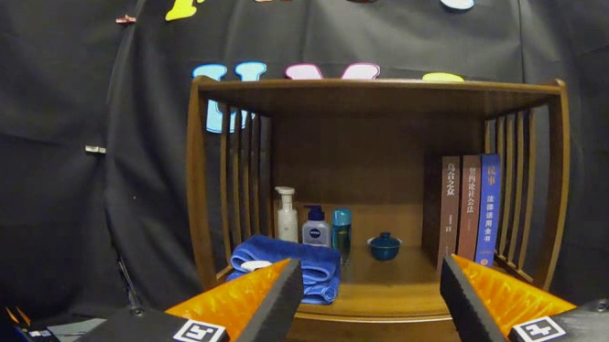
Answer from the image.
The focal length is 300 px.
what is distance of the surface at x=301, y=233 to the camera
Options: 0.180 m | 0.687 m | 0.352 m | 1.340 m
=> 0.687 m
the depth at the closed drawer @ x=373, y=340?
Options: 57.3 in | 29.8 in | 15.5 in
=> 15.5 in
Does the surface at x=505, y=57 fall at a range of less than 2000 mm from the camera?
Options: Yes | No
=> Yes
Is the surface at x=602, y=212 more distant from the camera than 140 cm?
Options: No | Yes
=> No
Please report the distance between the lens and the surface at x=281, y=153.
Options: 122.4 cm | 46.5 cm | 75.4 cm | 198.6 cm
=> 75.4 cm
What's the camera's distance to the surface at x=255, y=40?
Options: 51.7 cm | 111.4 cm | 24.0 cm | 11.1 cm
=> 111.4 cm
